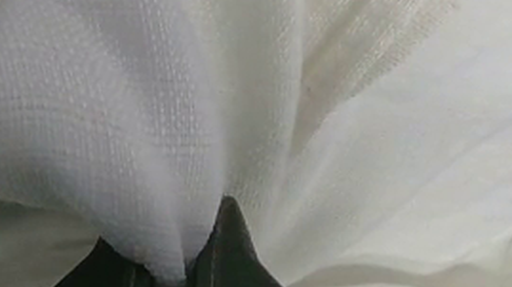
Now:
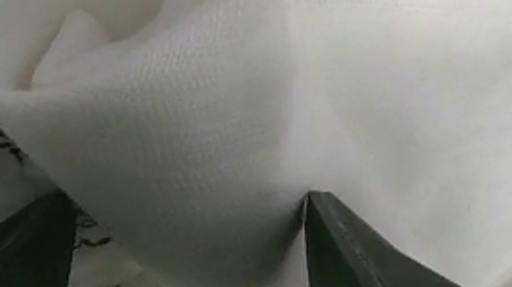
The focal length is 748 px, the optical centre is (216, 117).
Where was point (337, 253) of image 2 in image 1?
on the gripper
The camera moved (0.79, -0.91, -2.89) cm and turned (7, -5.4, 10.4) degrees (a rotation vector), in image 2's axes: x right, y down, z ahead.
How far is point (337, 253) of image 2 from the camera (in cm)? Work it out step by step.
Match in image 1: it moves with the camera, so can't triangulate
Depth ≈ 11.5 cm
